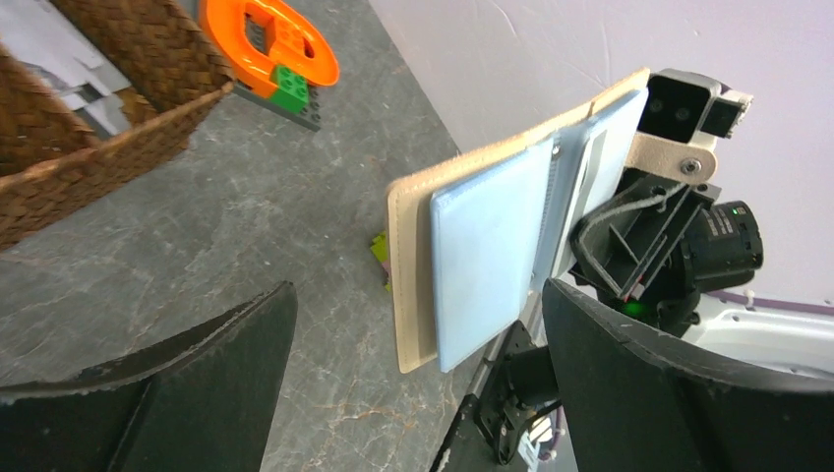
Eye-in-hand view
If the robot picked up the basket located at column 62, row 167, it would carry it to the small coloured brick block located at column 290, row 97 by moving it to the right in the frame.
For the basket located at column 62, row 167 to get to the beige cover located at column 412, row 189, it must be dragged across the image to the right.
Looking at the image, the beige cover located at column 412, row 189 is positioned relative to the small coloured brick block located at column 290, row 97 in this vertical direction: down.
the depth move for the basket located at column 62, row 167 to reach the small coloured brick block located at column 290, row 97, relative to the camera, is farther
